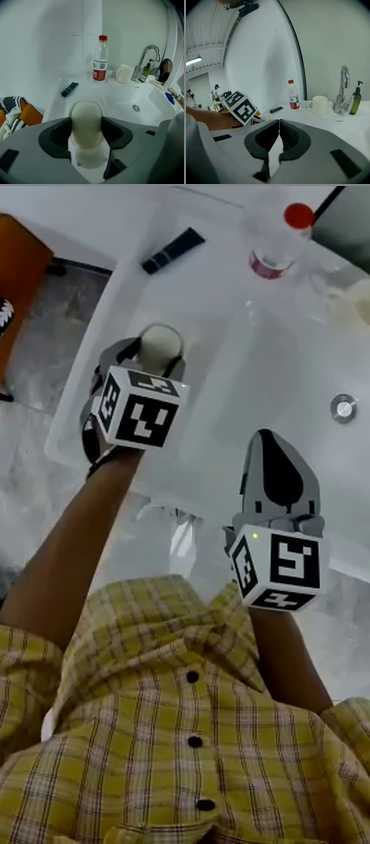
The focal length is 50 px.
The estimated depth of the white mug at pixel (125, 73) from the camera is 27.2 cm.
Of the red-capped bottle at pixel (101, 59) and point (110, 45), the one nearer the lens is the red-capped bottle at pixel (101, 59).
Measured from the camera, point (41, 64) is 23.1 cm away.
Between point (86, 136) and the dark tube at pixel (69, 89), the one lying at greater depth is the dark tube at pixel (69, 89).
From the viewpoint of this photo, point (106, 56) is 20.2 cm away.
